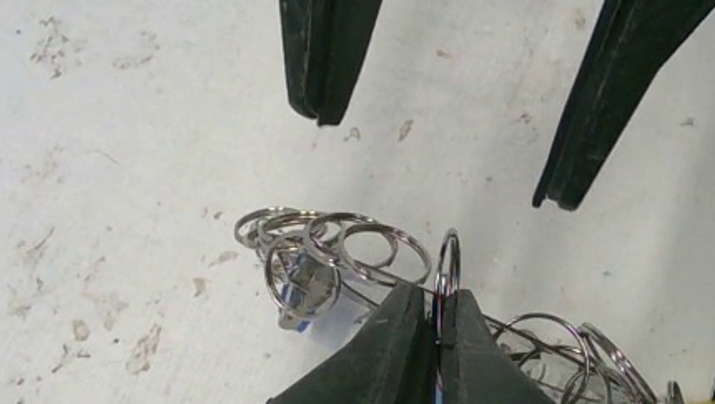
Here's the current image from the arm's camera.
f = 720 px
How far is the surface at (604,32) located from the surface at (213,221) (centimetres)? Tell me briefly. roughly 25.1 centimeters
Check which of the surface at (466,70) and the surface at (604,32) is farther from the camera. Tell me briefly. I think the surface at (466,70).
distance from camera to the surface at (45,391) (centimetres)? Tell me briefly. 32.5 centimeters.
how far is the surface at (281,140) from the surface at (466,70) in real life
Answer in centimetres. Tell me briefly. Looks like 9.1 centimeters.
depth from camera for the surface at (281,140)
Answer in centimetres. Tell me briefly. Approximately 34.2 centimeters.
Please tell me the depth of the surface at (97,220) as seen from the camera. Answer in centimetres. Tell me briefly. 35.0 centimeters or so.
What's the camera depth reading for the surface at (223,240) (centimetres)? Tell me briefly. Looks like 33.1 centimeters.
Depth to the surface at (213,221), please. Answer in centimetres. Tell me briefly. The depth is 33.5 centimeters.
